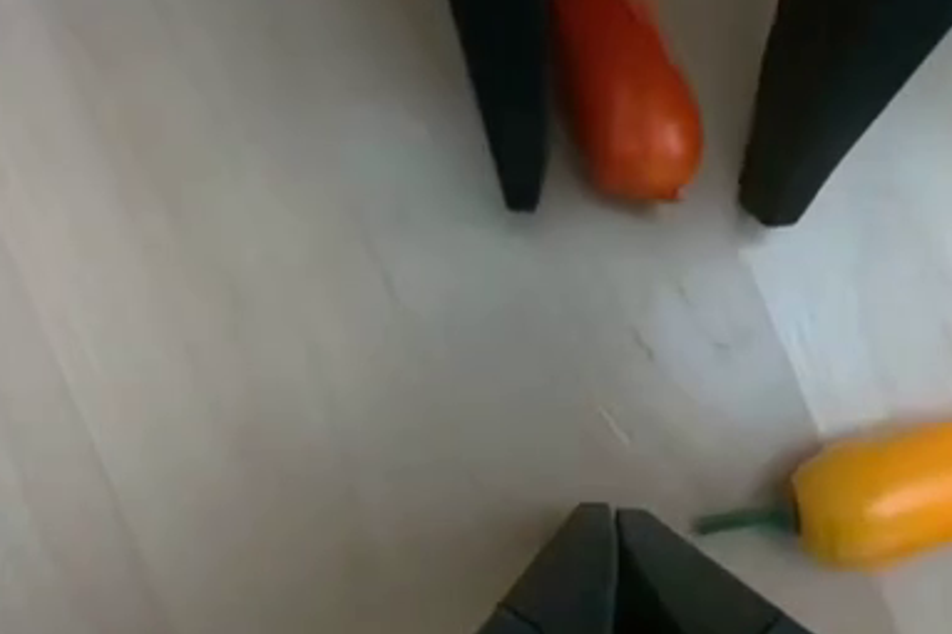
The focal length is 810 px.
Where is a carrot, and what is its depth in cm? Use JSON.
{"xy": [625, 85], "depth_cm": 10.5}
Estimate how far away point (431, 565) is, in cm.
11.3
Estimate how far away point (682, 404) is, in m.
0.112
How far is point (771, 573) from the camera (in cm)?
11.3
